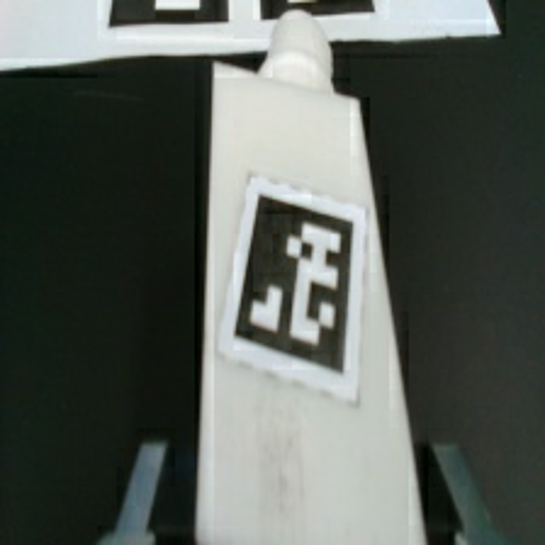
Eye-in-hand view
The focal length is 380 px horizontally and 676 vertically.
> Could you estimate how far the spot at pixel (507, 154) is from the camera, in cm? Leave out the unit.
13.4
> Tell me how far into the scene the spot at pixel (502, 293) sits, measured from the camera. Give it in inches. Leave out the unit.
4.5
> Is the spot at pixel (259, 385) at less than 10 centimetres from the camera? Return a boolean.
True
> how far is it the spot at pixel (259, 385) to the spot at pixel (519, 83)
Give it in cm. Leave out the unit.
13.7
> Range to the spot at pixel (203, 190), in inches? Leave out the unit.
4.9
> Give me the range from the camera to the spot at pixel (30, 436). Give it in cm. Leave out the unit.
9.6
